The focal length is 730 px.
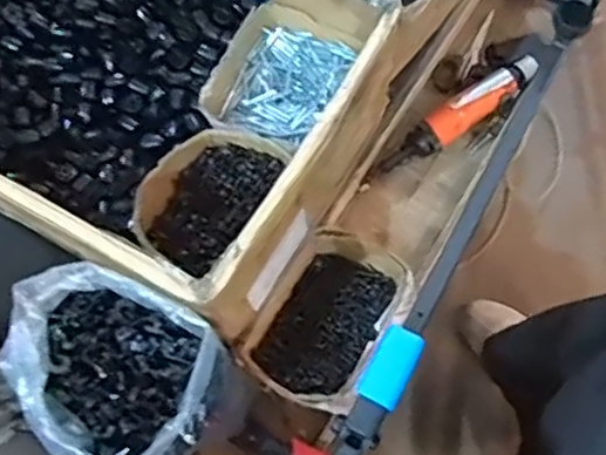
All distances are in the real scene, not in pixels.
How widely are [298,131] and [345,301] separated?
0.188 m

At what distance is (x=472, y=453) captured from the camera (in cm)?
133.7

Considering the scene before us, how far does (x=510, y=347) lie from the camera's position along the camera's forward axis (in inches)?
37.95

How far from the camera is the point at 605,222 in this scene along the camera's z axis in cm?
148.1

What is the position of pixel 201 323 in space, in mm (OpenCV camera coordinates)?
(-82, 78, 604)

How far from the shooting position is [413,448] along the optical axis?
1.395m

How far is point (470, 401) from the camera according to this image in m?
1.378

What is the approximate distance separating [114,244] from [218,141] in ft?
0.631

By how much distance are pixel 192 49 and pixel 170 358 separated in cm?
36.9

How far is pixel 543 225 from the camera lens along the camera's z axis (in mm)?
1472

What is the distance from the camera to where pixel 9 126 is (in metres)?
0.807

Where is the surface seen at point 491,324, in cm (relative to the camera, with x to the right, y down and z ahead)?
(37.4, 19.0, 142.6)

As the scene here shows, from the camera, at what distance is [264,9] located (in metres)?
0.814

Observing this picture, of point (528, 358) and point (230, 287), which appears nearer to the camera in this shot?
point (230, 287)

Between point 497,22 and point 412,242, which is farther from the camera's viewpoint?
point 497,22

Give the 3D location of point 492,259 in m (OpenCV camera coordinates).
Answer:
(0.385, 0.065, 1.457)

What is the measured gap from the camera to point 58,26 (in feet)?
2.717

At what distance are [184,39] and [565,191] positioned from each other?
97.2 centimetres

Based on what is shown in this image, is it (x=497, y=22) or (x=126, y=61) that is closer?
(x=126, y=61)

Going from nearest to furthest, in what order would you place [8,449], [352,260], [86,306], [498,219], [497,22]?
[8,449] → [86,306] → [352,260] → [497,22] → [498,219]

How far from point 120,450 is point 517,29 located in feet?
2.276

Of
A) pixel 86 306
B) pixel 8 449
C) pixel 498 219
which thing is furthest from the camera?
pixel 498 219

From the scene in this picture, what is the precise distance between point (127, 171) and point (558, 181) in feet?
3.279
